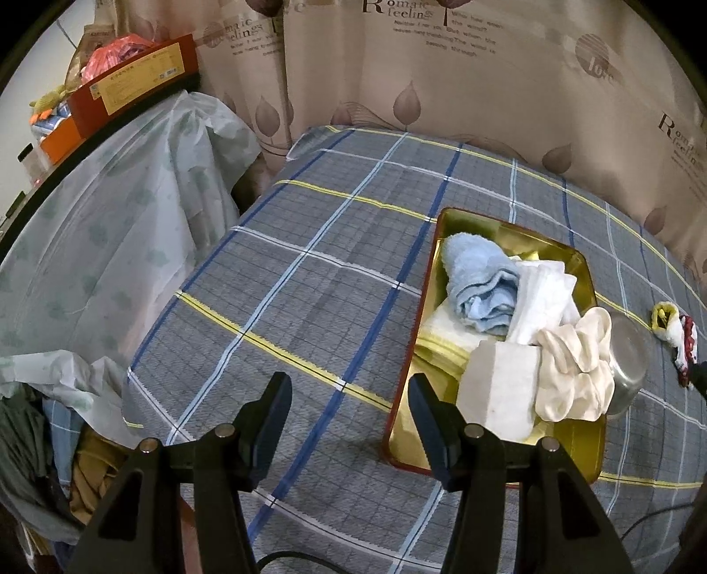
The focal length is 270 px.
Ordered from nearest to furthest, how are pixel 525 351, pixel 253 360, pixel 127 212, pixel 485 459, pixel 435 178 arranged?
1. pixel 485 459
2. pixel 525 351
3. pixel 253 360
4. pixel 435 178
5. pixel 127 212

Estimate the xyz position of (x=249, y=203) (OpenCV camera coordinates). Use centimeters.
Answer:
(-33.1, -33.6, 81.5)

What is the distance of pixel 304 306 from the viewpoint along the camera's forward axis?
0.248m

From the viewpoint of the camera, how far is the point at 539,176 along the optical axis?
1.152 feet

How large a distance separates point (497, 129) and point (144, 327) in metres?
0.905

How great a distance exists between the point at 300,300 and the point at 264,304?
0.115 feet

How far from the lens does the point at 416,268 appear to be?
267 millimetres

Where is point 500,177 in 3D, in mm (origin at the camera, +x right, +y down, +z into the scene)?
(245, -206, 354)

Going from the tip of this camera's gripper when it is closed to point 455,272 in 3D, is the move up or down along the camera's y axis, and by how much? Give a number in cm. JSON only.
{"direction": "up", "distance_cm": 6.0}

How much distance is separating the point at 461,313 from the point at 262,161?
73.2cm

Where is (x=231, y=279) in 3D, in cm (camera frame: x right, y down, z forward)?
(-12.5, -2.6, 26.9)

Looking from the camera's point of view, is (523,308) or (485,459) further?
(523,308)

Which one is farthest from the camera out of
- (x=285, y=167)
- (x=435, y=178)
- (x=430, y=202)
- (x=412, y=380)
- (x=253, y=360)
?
(x=285, y=167)

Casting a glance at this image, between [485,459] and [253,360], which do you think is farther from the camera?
[253,360]

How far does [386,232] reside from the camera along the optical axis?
29.5 centimetres

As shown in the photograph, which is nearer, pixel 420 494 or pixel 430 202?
pixel 420 494

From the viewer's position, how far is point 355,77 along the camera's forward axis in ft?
1.257

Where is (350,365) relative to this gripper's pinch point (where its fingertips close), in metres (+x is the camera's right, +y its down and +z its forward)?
(0.002, 0.015, 0.085)

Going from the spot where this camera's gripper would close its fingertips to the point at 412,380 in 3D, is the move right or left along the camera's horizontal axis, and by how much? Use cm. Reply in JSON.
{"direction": "right", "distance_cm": 2.8}

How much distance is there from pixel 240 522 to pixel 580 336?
0.667ft

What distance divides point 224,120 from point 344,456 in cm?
77.5

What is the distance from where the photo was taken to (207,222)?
2.197ft

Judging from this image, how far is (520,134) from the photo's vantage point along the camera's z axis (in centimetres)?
32.5

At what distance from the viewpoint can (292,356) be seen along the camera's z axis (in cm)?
22.2

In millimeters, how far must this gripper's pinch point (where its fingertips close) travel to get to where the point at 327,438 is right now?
87

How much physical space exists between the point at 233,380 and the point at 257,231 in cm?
18.2

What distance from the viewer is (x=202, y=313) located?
9.80 inches
